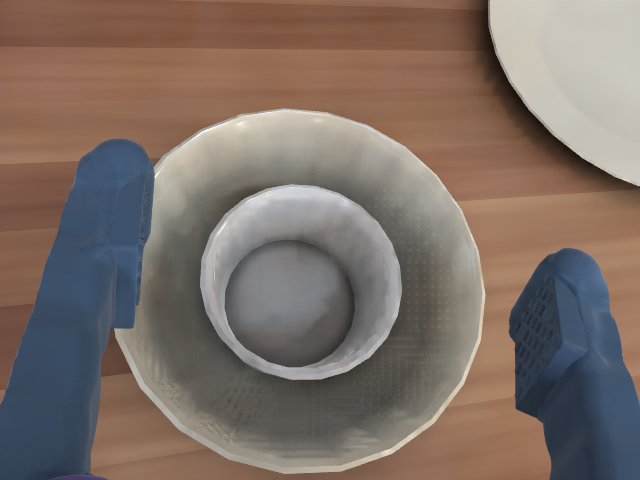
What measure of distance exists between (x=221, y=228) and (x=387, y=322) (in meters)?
0.078

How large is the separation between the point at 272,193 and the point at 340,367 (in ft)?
0.257

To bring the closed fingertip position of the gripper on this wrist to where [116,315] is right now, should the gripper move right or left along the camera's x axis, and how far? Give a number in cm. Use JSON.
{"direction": "left", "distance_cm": 4.8}

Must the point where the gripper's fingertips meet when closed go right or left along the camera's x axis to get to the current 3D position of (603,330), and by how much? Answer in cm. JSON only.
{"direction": "right", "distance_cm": 5.6}

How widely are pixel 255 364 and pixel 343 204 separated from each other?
0.258 ft

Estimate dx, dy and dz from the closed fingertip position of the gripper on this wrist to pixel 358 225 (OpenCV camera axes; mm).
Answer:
(11, -6, 91)

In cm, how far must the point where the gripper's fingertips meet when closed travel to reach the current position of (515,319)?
5.1

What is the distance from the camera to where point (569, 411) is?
9.7cm

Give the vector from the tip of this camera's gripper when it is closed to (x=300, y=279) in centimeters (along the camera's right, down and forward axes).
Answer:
(-1.6, 2.0, 11.3)

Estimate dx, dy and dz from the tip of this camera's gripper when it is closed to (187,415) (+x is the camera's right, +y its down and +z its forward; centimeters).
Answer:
(-5.2, 6.0, 3.7)

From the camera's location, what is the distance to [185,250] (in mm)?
231

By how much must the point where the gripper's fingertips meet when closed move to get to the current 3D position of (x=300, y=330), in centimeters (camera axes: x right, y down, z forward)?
(-1.6, 4.3, 10.4)

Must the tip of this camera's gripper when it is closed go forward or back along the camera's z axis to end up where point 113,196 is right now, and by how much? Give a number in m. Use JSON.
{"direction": "back", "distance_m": 0.030}

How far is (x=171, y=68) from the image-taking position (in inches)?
12.08

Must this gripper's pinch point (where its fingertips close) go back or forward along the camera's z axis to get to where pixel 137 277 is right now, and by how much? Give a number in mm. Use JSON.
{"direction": "back", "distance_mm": 34}

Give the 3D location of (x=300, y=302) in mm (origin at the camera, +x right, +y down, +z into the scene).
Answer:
(-9, 30, 245)

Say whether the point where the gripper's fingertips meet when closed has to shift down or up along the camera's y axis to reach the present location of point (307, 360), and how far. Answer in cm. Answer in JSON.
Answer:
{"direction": "down", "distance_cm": 5.7}

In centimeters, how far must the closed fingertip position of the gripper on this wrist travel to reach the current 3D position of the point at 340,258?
11.7

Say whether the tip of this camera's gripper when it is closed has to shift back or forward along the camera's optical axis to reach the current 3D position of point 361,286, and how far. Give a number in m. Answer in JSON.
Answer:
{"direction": "forward", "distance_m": 0.107}

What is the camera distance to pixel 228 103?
30.5cm
